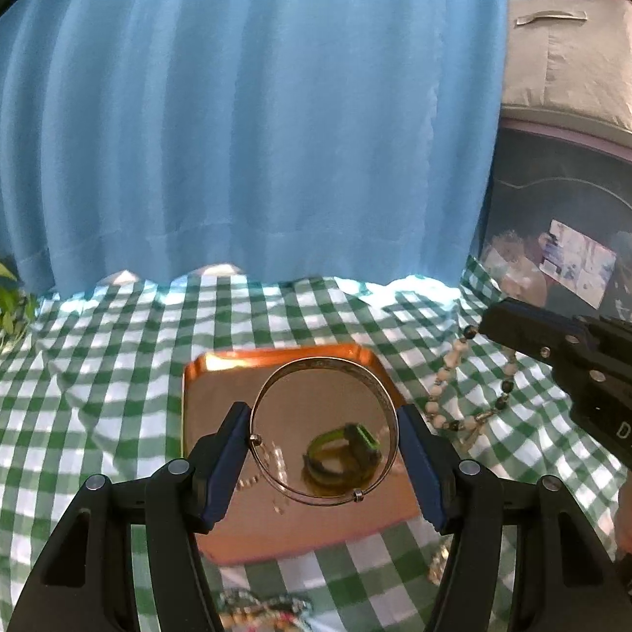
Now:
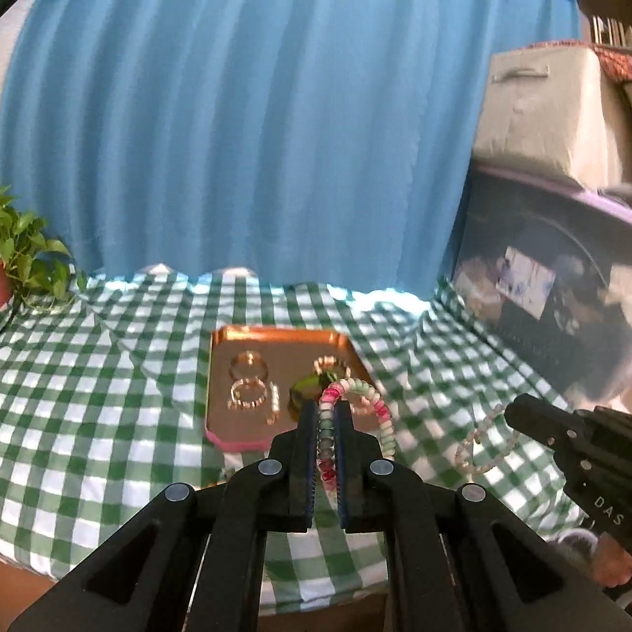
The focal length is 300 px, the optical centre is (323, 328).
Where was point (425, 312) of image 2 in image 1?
[457, 302]
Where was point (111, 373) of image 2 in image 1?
[61, 441]
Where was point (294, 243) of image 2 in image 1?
[288, 227]
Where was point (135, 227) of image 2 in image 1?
[85, 231]
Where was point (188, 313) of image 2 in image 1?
[156, 337]
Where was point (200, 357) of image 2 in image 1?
[170, 408]
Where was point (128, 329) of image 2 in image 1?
[82, 370]
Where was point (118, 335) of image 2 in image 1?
[69, 380]
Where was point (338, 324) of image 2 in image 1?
[356, 330]
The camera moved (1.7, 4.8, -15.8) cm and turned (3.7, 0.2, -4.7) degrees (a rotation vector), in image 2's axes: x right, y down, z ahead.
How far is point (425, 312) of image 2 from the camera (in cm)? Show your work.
Match in image 1: (457, 302)
Lens distortion: too large to triangulate
Estimated depth ≈ 74.8 cm
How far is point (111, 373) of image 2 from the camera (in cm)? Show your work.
Match in image 1: (61, 441)
Lens distortion: too large to triangulate
Estimated depth ≈ 37.2 cm
